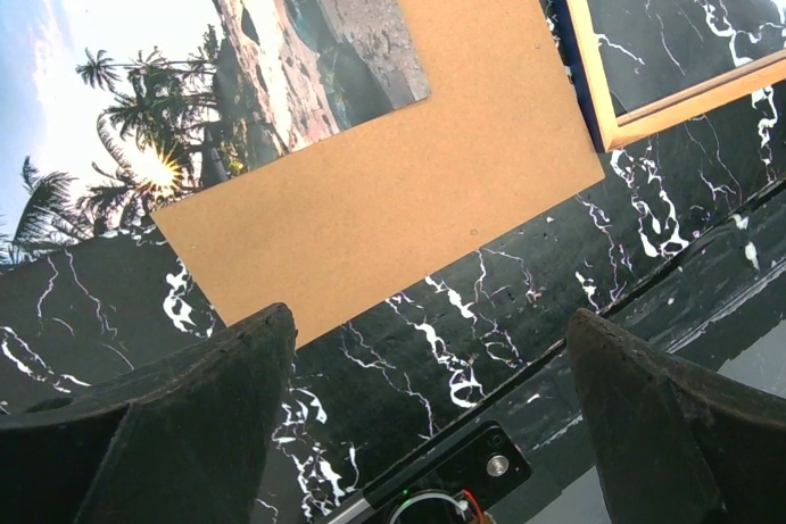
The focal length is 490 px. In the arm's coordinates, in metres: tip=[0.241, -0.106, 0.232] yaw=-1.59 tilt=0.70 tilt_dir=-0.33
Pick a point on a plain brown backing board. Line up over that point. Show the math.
Plain brown backing board: at (323, 231)
Going straight down, the gripper lands at: (357, 219)
Offset right in the image ≈ -0.024 m
Offset up in the image ≈ -0.007 m
Image right, in the arm's axes = (cos(yaw), sin(yaw)) = (cos(-1.59), sin(-1.59)) = (-0.019, -1.000)
Image up, in the arm's axes = (-sin(yaw), cos(yaw)) = (1.000, -0.019)
Move = offset right × image right + offset up × image up = -0.024 × (-0.019, -1.000) + (-0.007) × (1.000, -0.019) = (-0.007, 0.024) m
Target = tip + move = (0.241, -0.106) + (-0.007, 0.024) = (0.234, -0.082) m
Length of the move = √((-0.007)² + 0.024²) = 0.025 m
Lined up before the move (within 0.02 m)? 0.025 ≥ 0.02, so no
